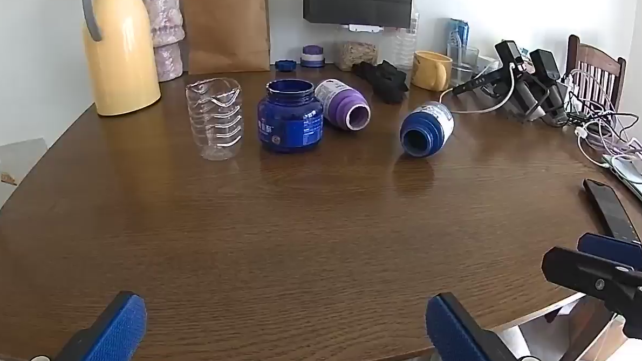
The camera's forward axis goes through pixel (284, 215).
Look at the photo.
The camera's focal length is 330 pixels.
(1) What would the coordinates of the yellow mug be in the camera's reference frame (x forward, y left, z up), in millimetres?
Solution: (641, -322, 284)
